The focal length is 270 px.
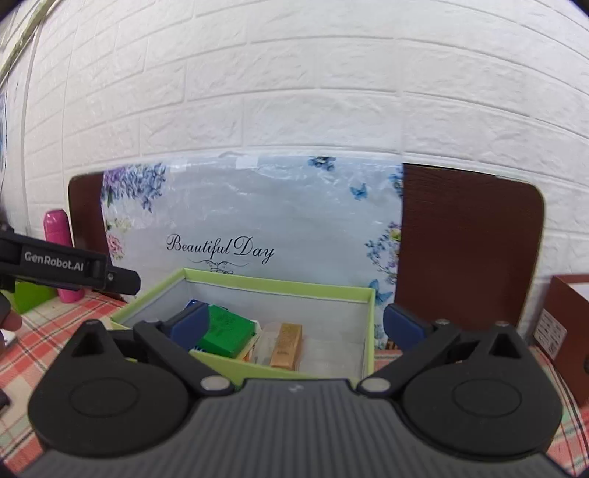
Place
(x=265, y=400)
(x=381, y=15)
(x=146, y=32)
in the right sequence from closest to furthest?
(x=265, y=400)
(x=381, y=15)
(x=146, y=32)

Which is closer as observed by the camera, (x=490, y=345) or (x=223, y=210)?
(x=490, y=345)

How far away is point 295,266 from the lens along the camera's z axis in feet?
1.111

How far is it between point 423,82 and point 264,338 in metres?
0.377

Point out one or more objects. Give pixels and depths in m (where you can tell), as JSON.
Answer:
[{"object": "gold-tan packet", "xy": [285, 343], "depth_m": 0.297}, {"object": "green carton", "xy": [224, 331]}]

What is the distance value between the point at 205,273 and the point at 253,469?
361mm

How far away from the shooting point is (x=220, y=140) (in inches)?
13.57

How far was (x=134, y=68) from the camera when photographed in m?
0.345

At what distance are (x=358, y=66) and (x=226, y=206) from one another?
24.2cm

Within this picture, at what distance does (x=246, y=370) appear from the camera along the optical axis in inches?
7.83

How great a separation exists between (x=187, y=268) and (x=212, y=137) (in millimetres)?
193

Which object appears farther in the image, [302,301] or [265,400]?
[302,301]

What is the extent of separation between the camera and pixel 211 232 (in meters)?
0.356

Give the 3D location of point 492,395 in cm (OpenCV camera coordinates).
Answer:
(4.5, 3.6, 4.2)

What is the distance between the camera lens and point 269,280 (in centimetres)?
34.7

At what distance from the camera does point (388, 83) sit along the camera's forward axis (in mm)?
276

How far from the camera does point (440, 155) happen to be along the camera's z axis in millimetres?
285

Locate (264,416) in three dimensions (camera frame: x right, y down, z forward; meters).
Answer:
(-0.006, 0.036, 0.046)
